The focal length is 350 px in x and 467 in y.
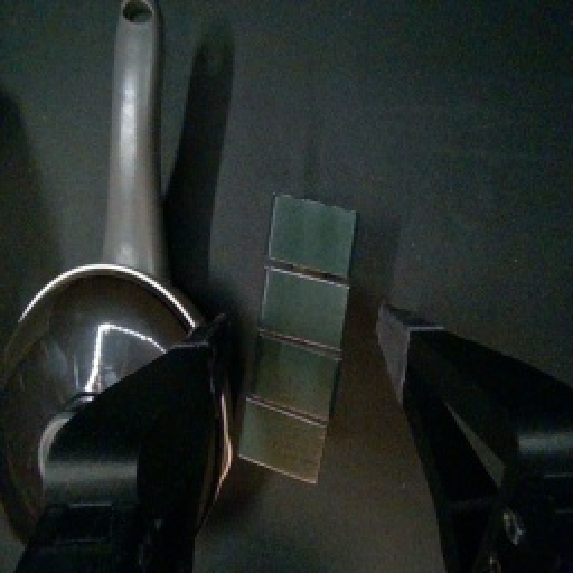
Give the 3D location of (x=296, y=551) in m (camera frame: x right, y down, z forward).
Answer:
(0.004, 0.102, 0.177)

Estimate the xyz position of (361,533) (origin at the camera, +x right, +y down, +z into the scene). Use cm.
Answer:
(3.6, 9.2, 17.3)

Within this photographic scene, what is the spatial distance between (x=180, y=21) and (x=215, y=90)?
0.03 m

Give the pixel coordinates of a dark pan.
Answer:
(101, 339)

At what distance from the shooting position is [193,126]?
17.4cm

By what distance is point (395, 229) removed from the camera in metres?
0.16

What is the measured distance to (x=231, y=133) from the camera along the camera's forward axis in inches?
6.76

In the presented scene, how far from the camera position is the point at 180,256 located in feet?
0.58

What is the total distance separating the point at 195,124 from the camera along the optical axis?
0.571ft

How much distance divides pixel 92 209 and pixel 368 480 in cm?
17.6

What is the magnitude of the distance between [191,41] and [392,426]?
0.563 feet

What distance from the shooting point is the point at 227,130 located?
17.2 cm

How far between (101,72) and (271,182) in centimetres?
10.0

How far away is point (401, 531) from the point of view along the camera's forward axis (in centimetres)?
17.0

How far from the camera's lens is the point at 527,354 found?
158 mm
